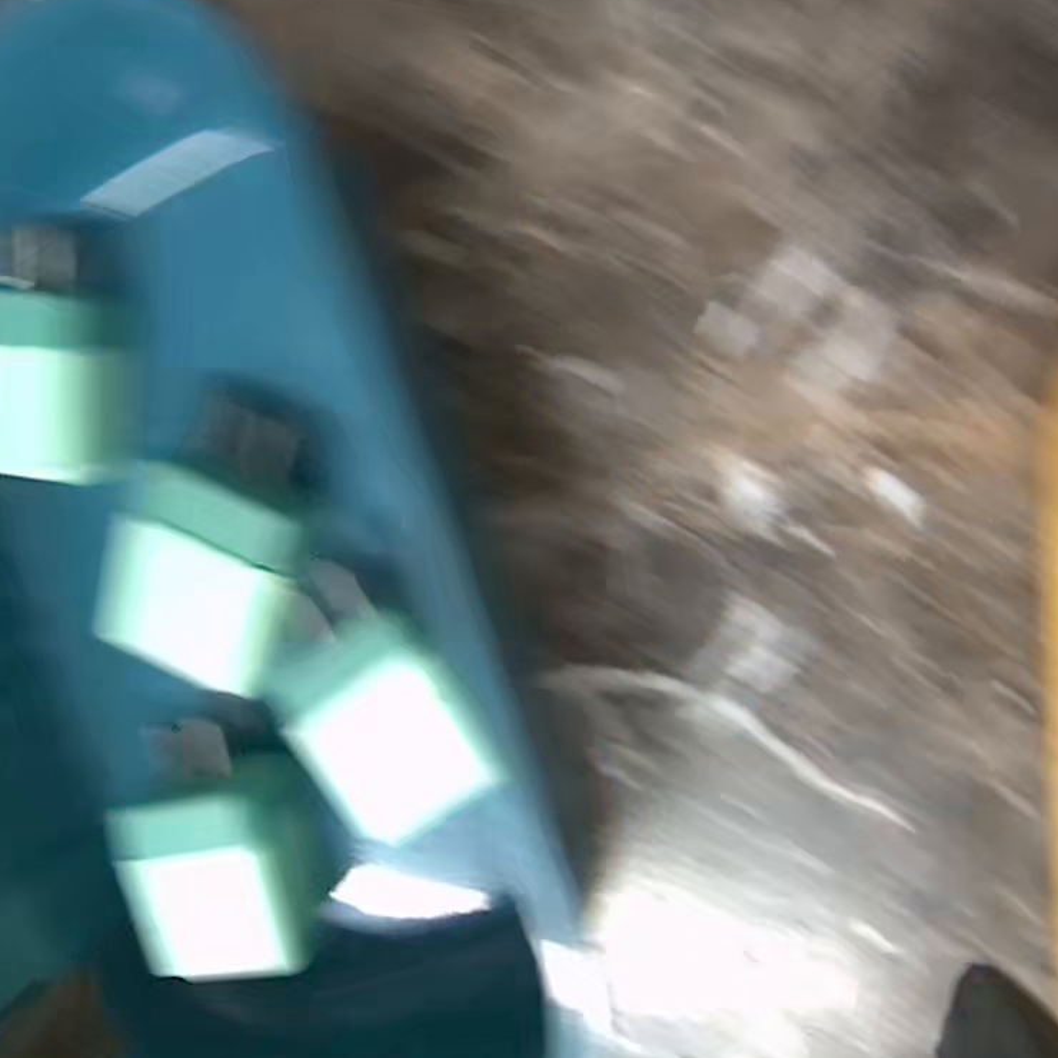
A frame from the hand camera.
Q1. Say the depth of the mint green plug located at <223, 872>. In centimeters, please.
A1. 24.0 cm

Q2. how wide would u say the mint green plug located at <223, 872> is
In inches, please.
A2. 2.0 in

